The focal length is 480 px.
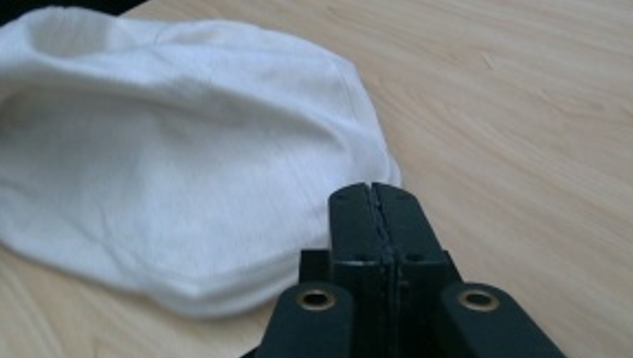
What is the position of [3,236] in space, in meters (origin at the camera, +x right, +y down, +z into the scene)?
(-0.169, 0.031, 0.261)

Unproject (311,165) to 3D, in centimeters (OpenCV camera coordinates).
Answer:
(-0.2, -0.6, 22.6)

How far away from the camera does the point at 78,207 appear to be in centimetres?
25.1

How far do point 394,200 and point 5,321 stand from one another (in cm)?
21.7

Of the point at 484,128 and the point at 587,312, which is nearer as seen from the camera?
the point at 587,312

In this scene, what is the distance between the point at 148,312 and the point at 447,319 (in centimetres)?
19.0

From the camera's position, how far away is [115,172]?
0.24 meters

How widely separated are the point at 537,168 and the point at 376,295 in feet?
0.68

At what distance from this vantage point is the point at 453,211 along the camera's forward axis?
24.4 cm

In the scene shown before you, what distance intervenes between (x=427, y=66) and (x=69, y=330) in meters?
0.27

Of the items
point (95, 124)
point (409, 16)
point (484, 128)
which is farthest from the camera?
point (409, 16)

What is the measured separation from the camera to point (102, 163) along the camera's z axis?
247 millimetres

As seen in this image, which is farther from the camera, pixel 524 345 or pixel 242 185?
pixel 242 185

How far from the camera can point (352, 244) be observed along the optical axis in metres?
0.09

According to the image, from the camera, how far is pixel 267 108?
227 millimetres

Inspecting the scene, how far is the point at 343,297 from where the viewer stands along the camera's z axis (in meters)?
0.07

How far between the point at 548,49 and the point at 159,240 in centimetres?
28.2

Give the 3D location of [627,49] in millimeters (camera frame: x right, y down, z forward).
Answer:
(210, -87, 317)

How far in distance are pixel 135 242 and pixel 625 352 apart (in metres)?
0.22

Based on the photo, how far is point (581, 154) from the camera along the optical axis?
258mm

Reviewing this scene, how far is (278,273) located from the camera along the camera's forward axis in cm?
20.6

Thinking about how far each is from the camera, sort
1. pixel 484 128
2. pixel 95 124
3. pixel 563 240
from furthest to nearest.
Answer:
pixel 484 128 → pixel 95 124 → pixel 563 240

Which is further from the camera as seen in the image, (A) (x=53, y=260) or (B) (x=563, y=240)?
(A) (x=53, y=260)
